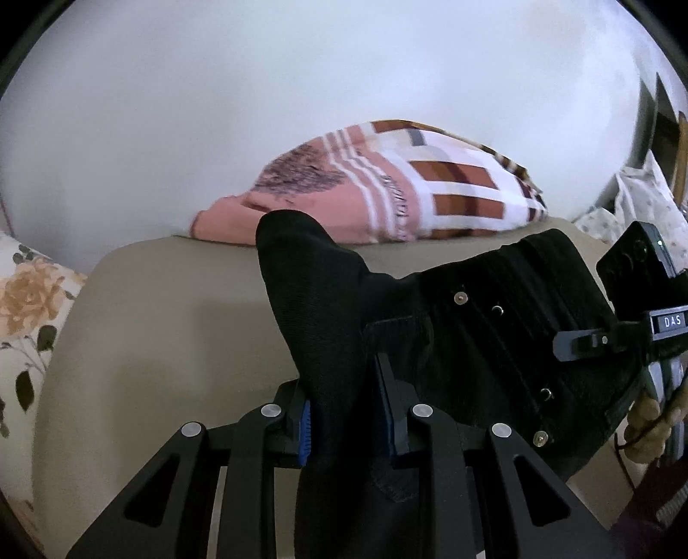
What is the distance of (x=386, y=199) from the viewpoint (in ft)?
1.13

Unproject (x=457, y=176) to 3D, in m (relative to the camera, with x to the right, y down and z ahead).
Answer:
(0.183, -0.186, 0.375)

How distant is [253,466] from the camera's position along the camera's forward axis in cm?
5.5

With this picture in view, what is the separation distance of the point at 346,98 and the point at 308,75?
8.7 centimetres

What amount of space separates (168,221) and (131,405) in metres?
0.44

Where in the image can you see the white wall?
(301, 78)

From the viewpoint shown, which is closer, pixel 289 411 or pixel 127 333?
pixel 289 411

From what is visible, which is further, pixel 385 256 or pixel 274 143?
pixel 274 143

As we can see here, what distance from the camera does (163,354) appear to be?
0.24m

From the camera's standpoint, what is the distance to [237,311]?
290mm

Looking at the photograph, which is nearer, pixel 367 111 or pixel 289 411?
pixel 289 411

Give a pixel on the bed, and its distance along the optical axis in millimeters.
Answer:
(172,327), 264 millimeters

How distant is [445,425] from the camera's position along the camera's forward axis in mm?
73

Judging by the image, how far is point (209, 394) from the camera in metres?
0.21

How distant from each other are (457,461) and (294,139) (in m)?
0.53

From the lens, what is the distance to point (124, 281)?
31.1 cm

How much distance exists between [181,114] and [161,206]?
0.675 ft

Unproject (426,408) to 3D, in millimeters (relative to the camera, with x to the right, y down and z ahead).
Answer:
(28, 41, 83)

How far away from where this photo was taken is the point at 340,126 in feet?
1.45
